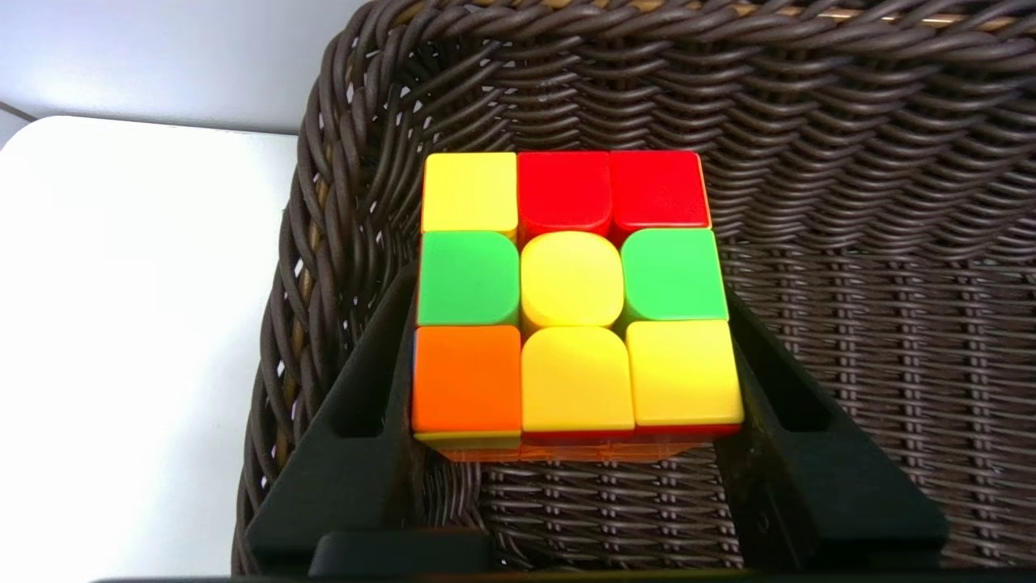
estimated width of the puzzle cube at (x=571, y=296): 1.9 cm.
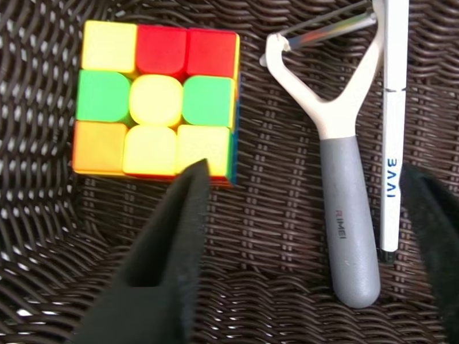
estimated width of the multicoloured puzzle cube at (x=155, y=100): 5.8 cm.
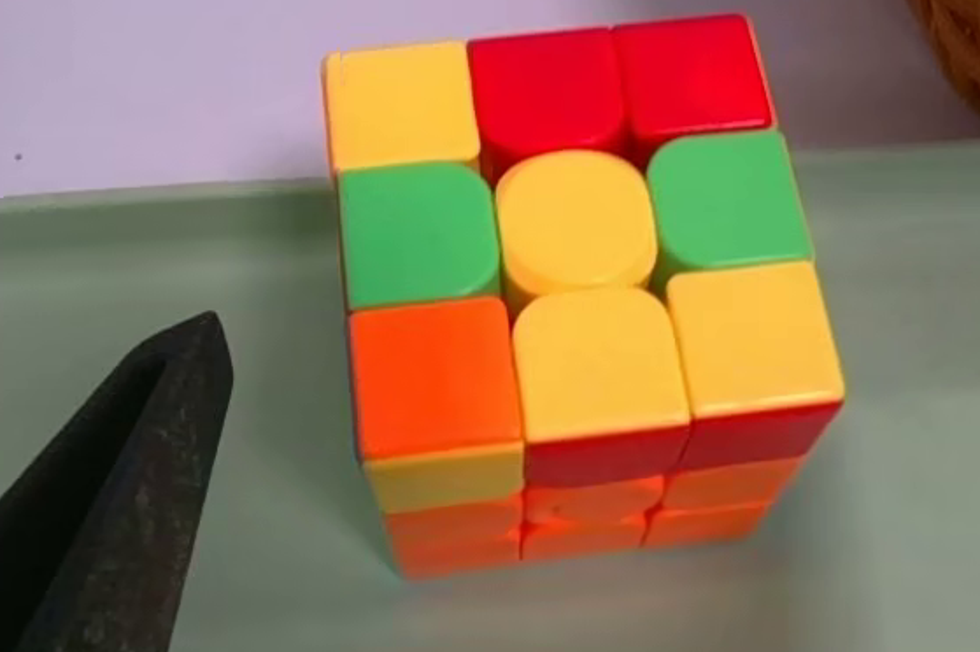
estimated width of the cube at (x=584, y=276): 1.9 cm.
